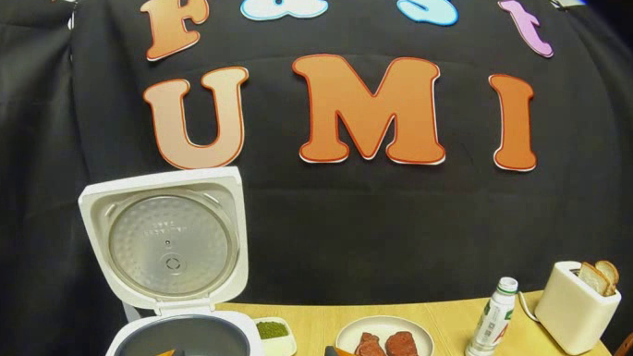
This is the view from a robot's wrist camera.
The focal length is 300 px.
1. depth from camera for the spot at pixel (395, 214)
approximately 0.701 metres
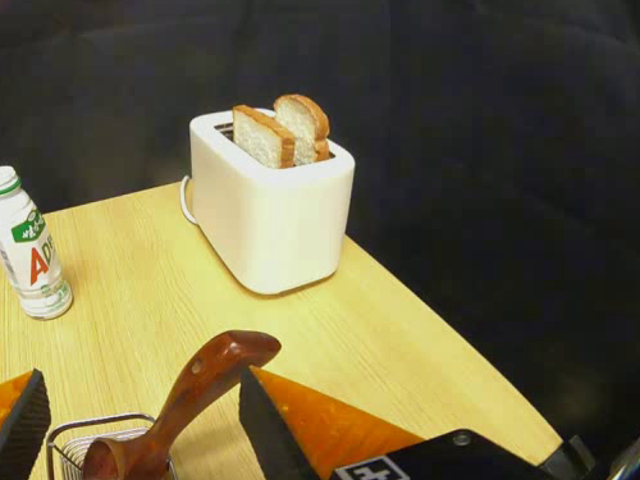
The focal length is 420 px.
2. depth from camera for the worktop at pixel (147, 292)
approximately 0.442 metres
